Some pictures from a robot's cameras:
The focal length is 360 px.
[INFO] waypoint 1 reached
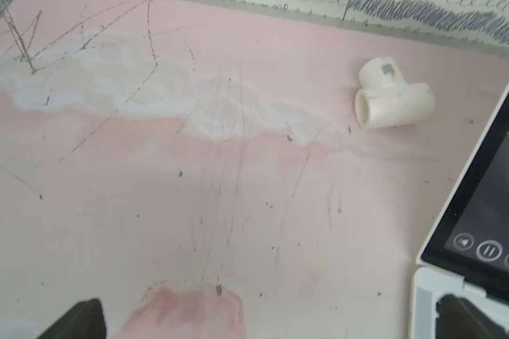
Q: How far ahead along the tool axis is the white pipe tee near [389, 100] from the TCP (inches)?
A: 8.5
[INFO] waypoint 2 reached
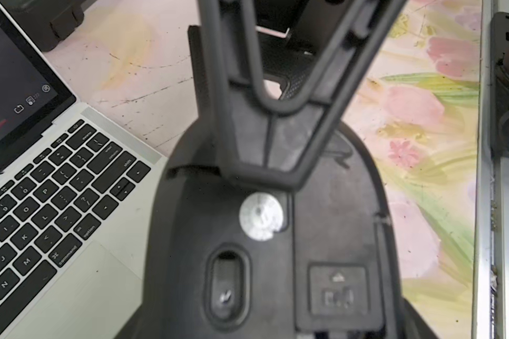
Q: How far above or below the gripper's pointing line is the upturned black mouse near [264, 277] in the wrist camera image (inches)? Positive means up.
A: 1.1
